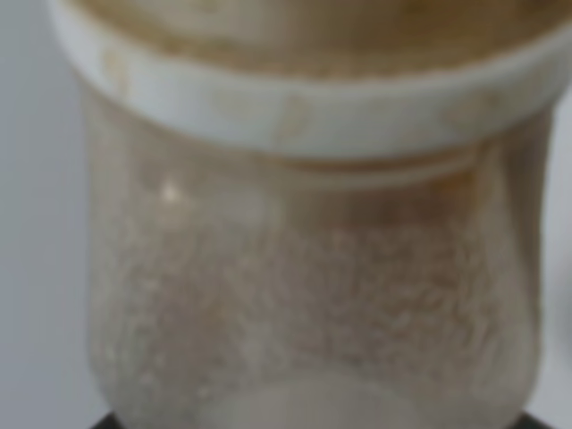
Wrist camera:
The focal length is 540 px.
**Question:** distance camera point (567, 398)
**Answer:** That's 27.4 cm.

